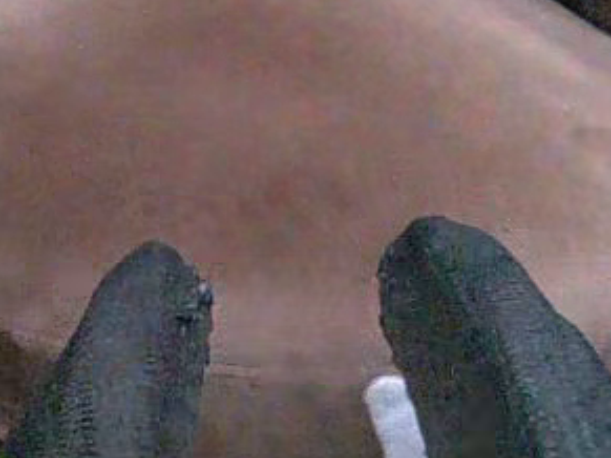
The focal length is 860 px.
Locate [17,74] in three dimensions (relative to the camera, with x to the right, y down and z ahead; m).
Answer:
(-0.207, -0.111, 0.597)

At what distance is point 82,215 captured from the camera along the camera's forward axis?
50.9cm

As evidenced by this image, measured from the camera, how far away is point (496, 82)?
0.62 meters

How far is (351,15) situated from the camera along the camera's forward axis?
0.68 meters

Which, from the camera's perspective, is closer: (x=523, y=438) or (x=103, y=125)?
(x=523, y=438)

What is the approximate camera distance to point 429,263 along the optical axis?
0.306 ft

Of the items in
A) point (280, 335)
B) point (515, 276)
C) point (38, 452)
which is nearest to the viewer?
point (38, 452)

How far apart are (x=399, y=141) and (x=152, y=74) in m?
0.18

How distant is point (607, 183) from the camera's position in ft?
1.85

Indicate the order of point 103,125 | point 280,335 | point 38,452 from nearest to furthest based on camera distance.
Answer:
point 38,452, point 280,335, point 103,125

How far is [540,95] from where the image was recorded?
24.27 inches

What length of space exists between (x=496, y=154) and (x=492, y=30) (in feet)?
0.55

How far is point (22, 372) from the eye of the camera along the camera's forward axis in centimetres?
52.1

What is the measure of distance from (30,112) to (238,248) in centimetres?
18.4

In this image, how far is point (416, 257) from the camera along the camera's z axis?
3.85 inches

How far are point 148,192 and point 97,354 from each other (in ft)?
1.49

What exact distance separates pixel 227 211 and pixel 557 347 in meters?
0.44

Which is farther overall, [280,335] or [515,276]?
[280,335]

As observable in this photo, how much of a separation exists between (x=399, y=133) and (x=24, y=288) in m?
0.26

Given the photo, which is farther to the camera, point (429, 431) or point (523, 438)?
point (429, 431)

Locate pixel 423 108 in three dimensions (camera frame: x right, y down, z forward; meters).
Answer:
(0.077, -0.081, 0.584)

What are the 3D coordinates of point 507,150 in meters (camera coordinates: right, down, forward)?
(0.129, -0.051, 0.566)

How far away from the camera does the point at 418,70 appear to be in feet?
2.03
